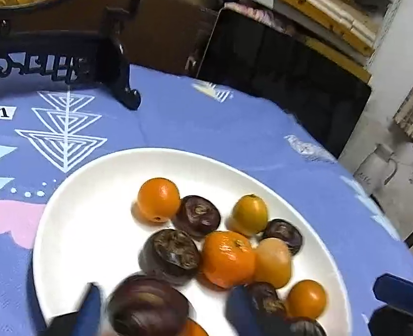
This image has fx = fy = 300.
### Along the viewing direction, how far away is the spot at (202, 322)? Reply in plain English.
It's about 19.3 centimeters away.

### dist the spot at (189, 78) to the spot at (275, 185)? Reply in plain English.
Estimated: 35.8 centimeters.

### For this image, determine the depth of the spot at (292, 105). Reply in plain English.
Looks like 141.5 centimeters.

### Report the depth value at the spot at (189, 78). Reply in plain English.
65.9 centimeters.

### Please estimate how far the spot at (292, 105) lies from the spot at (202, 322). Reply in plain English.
Around 135.9 centimeters.

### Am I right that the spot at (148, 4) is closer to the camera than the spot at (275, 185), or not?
No.

